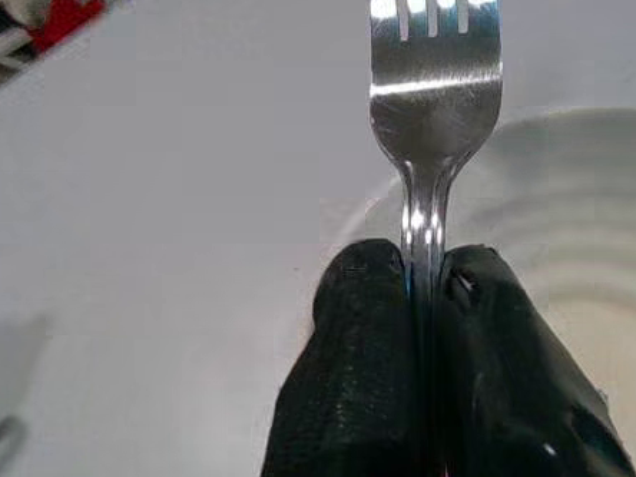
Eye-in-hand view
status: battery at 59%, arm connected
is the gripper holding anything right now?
yes, it's got a metal fork pinched by the handle between its fingers.
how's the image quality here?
a bit grainy and soft
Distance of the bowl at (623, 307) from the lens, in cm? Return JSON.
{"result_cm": 18.3}
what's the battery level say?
59%
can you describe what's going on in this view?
two black gripper fingers are holding a shiny metal fork with its tines pointing away, over a plain pale surface. a pale round dish with ridged rings sits on the right, partly hidden behind the gripper. there's a bit of red and some other clutter in the top left corner.
